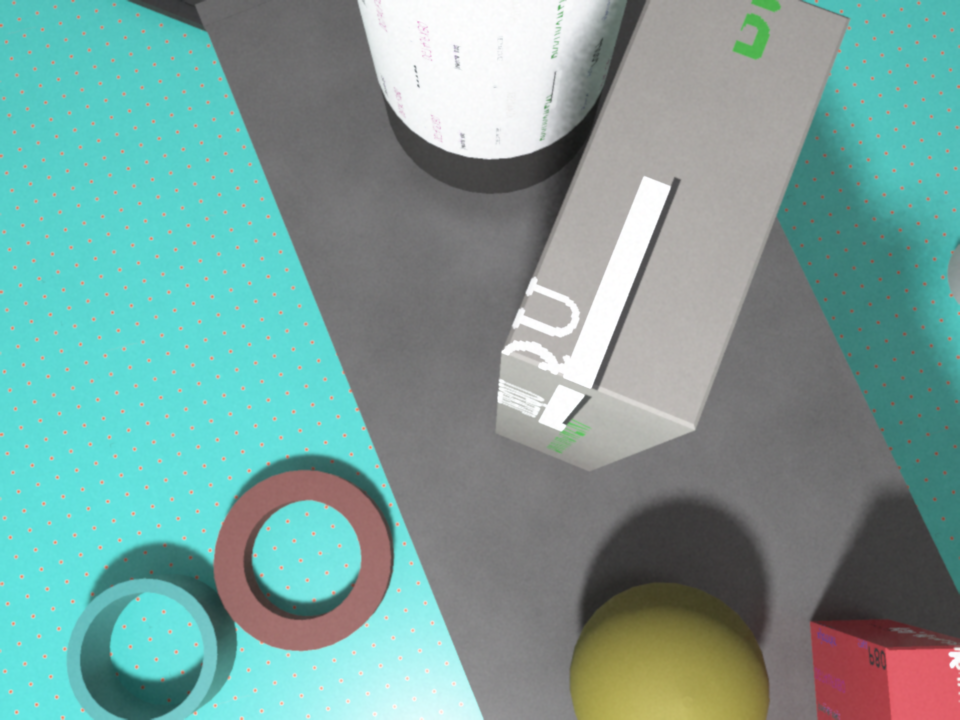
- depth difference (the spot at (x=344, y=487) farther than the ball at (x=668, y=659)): 13.0 inches
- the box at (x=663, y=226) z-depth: 7.4 inches
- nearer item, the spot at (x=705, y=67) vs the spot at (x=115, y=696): the spot at (x=705, y=67)
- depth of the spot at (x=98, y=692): 23.7 inches
